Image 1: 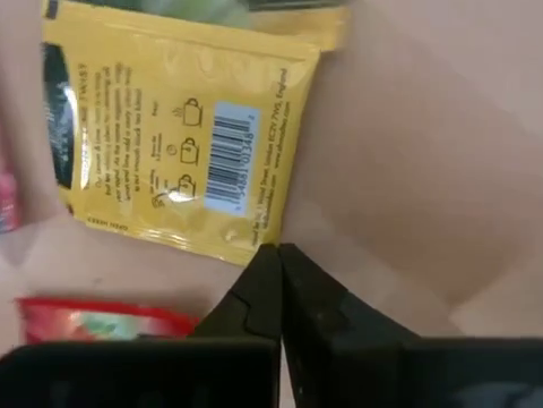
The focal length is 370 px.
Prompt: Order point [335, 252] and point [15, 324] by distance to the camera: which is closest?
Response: point [335, 252]

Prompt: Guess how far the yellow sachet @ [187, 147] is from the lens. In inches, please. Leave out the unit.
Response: 3.9

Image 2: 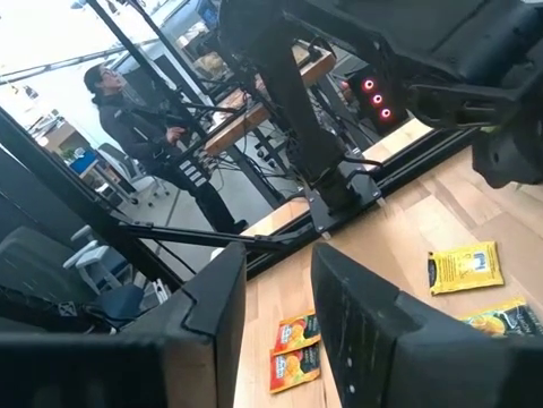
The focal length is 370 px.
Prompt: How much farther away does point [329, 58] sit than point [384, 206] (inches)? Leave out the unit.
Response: 47.3

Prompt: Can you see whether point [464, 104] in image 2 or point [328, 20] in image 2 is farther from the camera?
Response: point [328, 20] in image 2

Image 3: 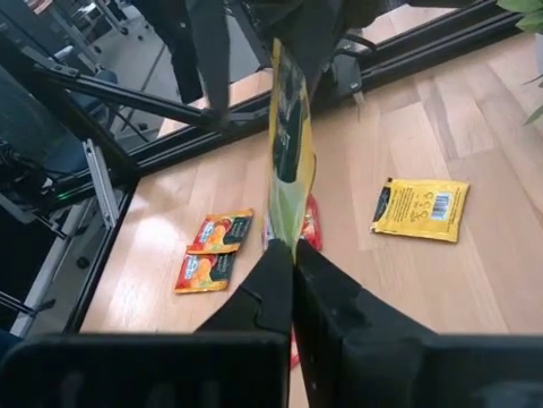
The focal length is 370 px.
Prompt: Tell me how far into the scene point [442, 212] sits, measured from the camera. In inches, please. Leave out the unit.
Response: 13.1

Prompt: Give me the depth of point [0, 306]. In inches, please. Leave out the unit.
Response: 79.5

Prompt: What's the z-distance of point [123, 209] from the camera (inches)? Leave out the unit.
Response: 24.0

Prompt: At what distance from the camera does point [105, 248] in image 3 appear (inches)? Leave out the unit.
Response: 22.0

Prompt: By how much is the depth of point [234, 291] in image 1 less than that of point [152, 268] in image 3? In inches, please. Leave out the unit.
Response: 15.9

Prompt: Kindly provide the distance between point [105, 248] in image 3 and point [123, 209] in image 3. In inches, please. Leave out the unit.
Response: 3.2

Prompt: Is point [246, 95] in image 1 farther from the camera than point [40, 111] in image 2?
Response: no

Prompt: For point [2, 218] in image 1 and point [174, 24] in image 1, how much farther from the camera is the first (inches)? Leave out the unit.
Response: 1.3

